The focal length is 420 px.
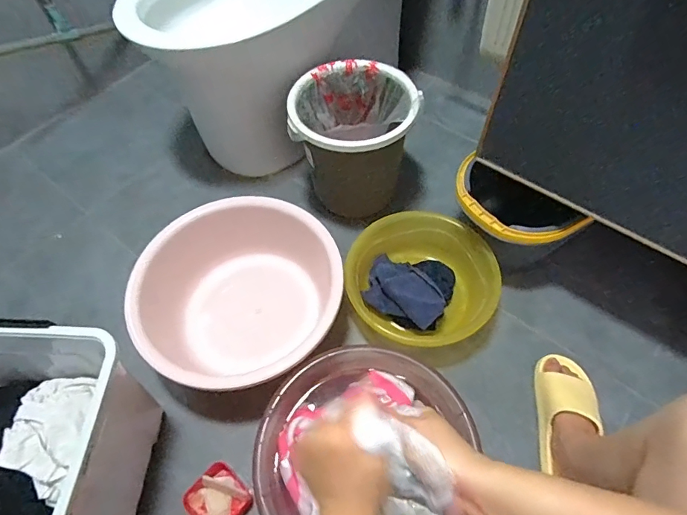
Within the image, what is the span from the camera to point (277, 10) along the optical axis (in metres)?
0.853

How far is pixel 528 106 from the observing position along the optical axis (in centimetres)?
69.0

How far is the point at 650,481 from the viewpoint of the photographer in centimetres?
35.5

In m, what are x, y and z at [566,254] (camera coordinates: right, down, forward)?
(0.477, -0.006, 0.905)

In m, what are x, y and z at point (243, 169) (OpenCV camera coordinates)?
(-0.251, -0.221, 1.061)

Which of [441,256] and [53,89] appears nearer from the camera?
[441,256]

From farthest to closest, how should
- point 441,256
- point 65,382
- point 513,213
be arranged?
point 441,256, point 513,213, point 65,382

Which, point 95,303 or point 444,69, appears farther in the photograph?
point 444,69

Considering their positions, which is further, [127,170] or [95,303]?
[127,170]

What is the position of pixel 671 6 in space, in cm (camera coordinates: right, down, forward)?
(36.4, -27.8, 46.9)

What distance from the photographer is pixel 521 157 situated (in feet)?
2.434

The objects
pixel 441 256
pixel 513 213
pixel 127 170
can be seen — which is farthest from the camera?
pixel 127 170

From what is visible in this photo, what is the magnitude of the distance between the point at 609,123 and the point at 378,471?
59.0 cm

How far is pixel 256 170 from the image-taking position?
1070 mm

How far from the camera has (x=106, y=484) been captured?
66.2cm

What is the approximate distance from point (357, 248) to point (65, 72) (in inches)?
39.74

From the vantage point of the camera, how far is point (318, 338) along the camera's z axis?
740mm

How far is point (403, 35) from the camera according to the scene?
1170 millimetres

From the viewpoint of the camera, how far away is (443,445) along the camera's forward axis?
0.336m

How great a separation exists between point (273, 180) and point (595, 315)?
791 mm

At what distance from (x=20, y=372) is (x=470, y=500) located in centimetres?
71.8

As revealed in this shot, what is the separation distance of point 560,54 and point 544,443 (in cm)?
61.5

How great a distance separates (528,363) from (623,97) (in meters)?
0.485
